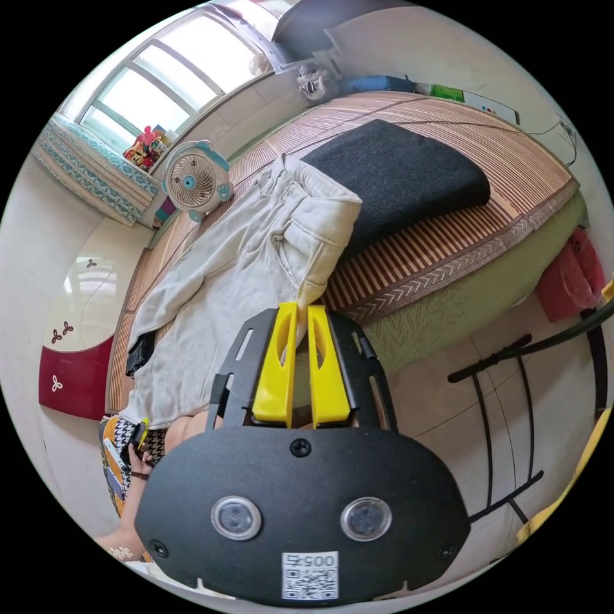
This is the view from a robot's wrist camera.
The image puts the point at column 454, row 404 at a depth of 51.9cm.
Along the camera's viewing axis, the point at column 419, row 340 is 23.8cm out.
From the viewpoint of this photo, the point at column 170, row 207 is 146.4cm away.
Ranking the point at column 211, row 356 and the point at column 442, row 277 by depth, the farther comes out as the point at column 211, row 356.
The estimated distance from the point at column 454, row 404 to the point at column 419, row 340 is 61.9cm.
